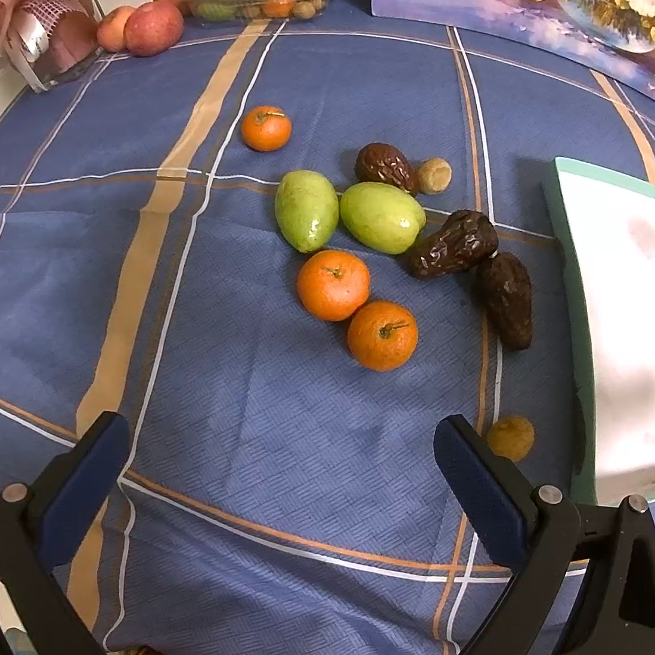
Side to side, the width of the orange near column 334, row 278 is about 3.7 centimetres.
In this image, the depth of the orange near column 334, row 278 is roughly 18.2 centimetres.
